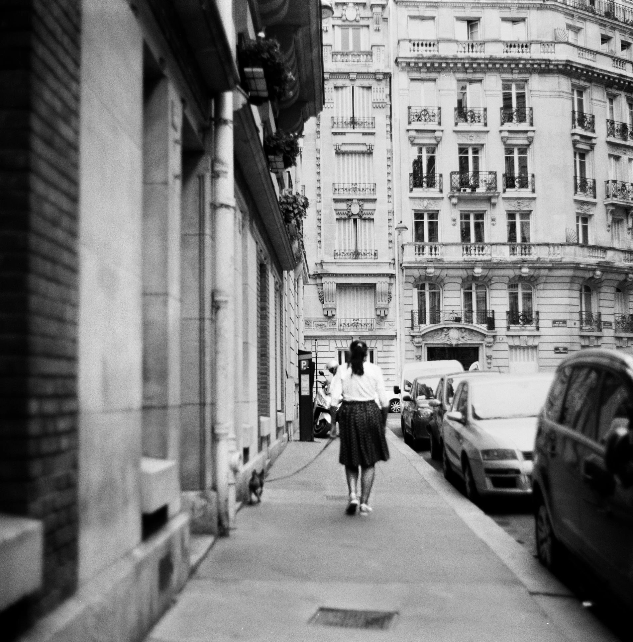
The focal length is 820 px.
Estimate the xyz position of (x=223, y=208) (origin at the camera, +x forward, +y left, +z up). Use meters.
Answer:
(7.99, 0.90, 1.10)

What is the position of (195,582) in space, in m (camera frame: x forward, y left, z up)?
(5.88, 0.87, -1.88)

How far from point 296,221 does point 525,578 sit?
14.3 m

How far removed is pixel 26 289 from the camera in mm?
3184

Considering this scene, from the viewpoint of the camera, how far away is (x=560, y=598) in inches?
226

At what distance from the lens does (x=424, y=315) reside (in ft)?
144

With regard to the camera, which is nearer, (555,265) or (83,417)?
(83,417)

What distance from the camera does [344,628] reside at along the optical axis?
4957 mm

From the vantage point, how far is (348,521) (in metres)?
8.73

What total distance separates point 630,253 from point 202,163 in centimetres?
4322

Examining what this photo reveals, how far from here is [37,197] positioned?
330 cm

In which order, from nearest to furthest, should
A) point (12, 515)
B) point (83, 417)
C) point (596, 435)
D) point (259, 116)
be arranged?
point (12, 515) < point (83, 417) < point (596, 435) < point (259, 116)

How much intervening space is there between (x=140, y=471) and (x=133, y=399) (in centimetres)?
52

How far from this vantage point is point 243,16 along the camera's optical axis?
1117 cm

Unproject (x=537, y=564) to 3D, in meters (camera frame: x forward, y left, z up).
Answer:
(6.80, -1.83, -2.02)

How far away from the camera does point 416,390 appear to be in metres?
20.9

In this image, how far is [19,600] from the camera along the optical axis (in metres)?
3.03

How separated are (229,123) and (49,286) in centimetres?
510

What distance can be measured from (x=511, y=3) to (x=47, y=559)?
47767 mm

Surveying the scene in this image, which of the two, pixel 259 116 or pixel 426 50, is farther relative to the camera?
pixel 426 50

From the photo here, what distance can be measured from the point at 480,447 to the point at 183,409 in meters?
4.10

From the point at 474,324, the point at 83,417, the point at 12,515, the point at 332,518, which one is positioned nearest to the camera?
the point at 12,515

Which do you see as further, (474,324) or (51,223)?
(474,324)
